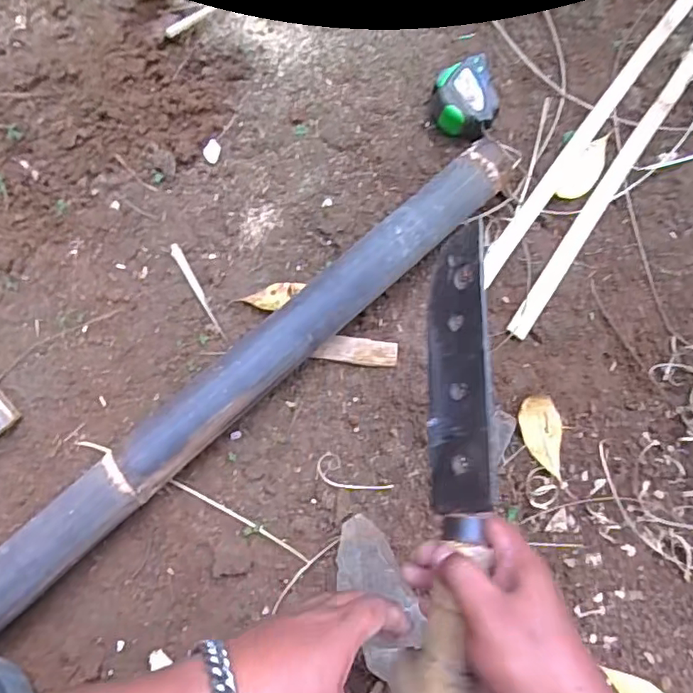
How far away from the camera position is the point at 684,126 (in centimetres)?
62.7

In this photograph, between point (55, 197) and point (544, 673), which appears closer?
point (544, 673)

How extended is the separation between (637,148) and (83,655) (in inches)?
29.64

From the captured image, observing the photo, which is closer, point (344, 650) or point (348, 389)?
point (344, 650)

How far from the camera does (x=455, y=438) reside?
1.323 feet

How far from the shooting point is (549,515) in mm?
560

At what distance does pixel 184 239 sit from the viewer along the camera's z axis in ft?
1.916

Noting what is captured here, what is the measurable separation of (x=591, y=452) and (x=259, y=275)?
38.4 cm

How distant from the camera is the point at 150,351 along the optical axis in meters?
0.561

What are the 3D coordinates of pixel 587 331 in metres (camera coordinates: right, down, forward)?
(0.251, -0.015, 0.588)

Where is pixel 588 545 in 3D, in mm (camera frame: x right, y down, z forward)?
(238, 196, 556)

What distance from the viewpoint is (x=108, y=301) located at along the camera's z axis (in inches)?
22.54

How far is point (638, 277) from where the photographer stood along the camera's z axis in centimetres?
60.1

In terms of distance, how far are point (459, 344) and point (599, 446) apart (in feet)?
0.843

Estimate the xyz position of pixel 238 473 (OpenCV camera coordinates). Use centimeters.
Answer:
(-10.5, 12.3, 55.0)

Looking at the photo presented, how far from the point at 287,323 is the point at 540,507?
0.306 m

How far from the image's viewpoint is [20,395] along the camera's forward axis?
54.7 centimetres

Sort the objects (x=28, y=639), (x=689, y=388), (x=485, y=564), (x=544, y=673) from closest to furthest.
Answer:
1. (x=544, y=673)
2. (x=485, y=564)
3. (x=28, y=639)
4. (x=689, y=388)

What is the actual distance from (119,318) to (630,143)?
1.879 ft

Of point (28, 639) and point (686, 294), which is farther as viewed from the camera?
point (686, 294)

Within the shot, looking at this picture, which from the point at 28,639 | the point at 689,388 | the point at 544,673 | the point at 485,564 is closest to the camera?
the point at 544,673

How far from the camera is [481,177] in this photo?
0.550 m

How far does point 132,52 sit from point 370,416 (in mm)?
473
